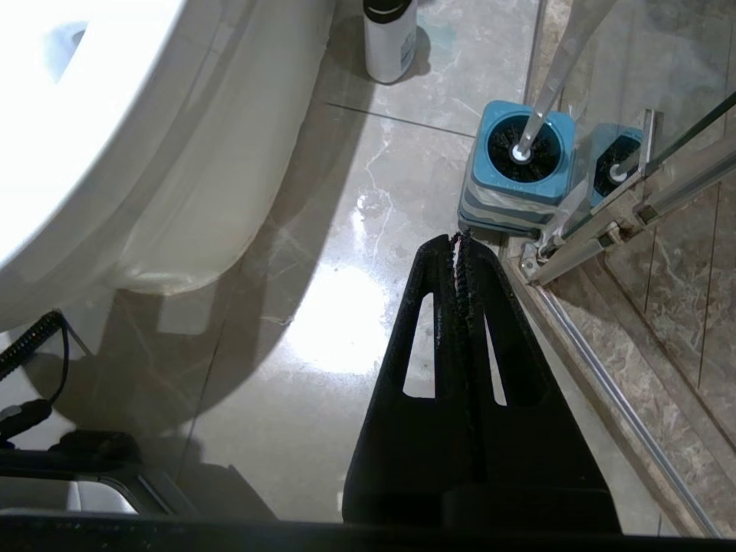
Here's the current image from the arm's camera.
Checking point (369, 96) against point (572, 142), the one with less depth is point (572, 142).
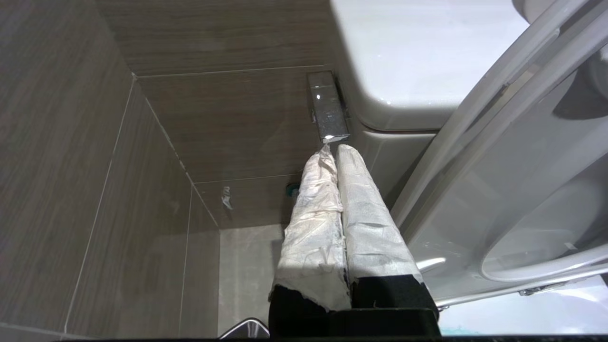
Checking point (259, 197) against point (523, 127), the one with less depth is point (523, 127).
